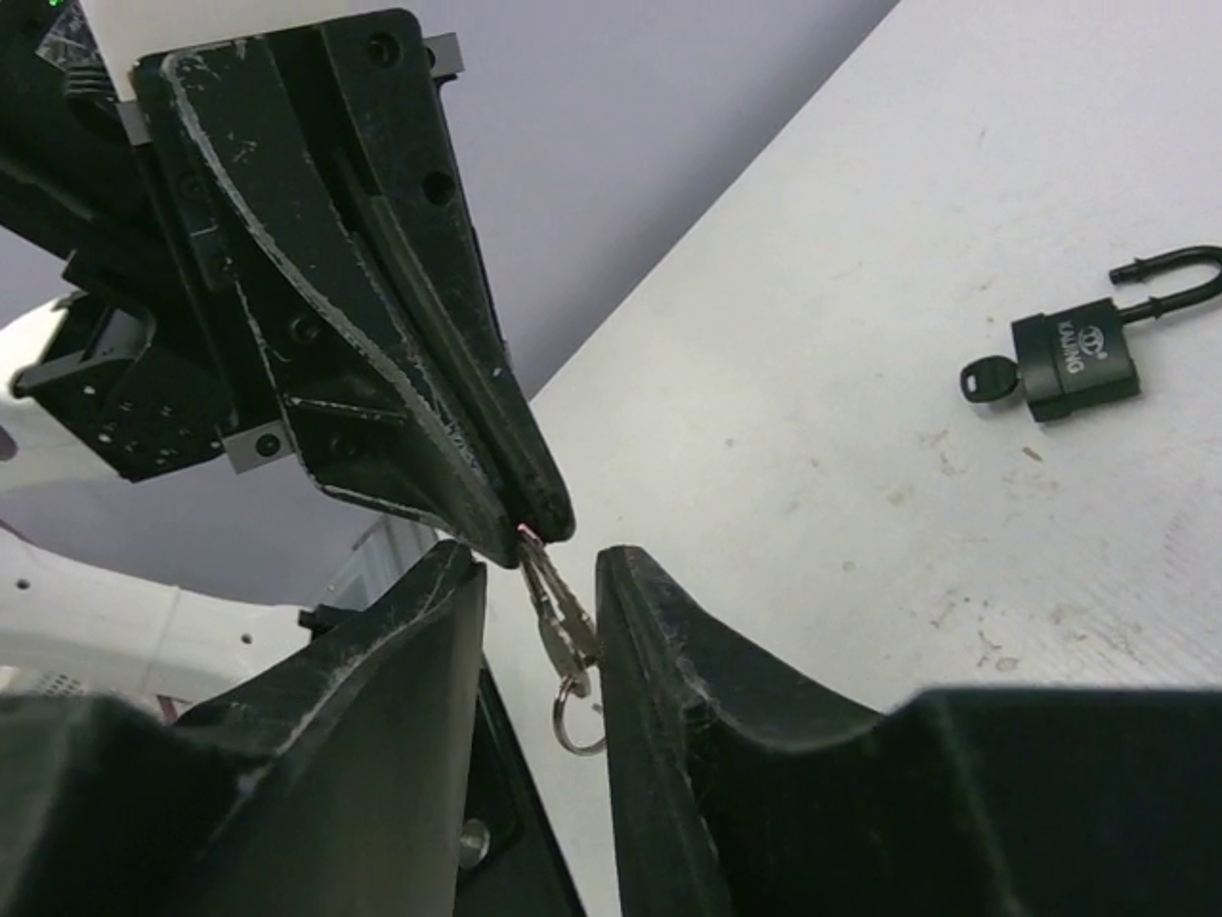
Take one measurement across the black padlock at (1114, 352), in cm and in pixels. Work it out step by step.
Actual size ≈ 5.1 cm
Endpoints: (1089, 304), (1137, 394)
Apparent size = sqrt((1137 - 1089)^2 + (394 - 304)^2) = 102 px
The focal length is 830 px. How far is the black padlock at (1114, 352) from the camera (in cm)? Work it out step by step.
Depth = focal length * actual size / apparent size = 830 * 5.1 / 102 = 41.5 cm
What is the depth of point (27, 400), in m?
0.300
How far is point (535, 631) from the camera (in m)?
0.613
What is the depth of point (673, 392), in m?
0.643
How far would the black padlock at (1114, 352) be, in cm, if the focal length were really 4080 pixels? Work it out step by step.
Depth = focal length * actual size / apparent size = 4080 * 5.1 / 102 = 204.0 cm
